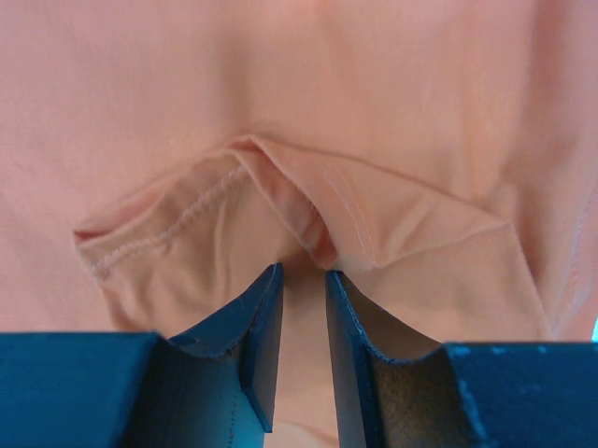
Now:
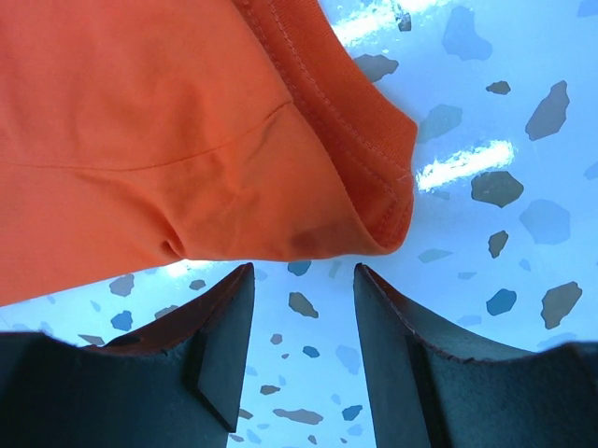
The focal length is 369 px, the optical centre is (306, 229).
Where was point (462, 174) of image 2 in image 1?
out of view
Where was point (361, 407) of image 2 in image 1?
out of view
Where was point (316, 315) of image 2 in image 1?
out of view
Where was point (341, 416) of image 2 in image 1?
out of view
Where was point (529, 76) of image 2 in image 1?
out of view
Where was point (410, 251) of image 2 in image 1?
out of view
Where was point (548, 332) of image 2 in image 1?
out of view
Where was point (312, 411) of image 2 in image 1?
out of view
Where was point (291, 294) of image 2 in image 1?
out of view
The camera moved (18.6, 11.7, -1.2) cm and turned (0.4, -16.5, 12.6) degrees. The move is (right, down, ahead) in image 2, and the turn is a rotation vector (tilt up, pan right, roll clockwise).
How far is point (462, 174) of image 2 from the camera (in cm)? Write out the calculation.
In image 1: out of view, so can't triangulate
Depth ≈ 15.8 cm
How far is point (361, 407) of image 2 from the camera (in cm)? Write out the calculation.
In image 1: out of view, so can't triangulate
Depth ≈ 21.7 cm
